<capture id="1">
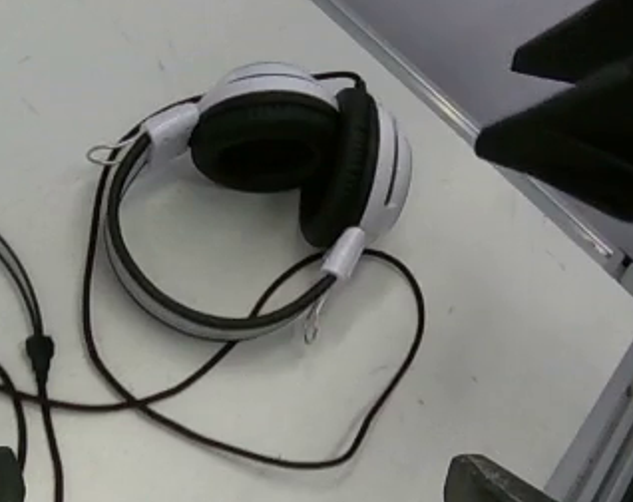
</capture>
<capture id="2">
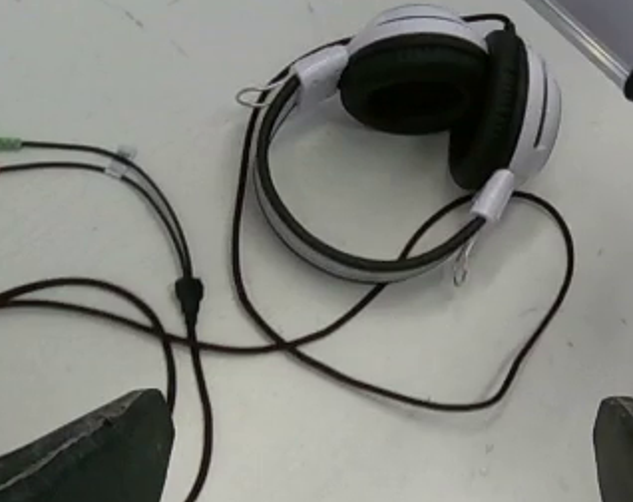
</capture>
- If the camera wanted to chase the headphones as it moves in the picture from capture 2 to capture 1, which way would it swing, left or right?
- Left.
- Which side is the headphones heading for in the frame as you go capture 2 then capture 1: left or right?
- Left.
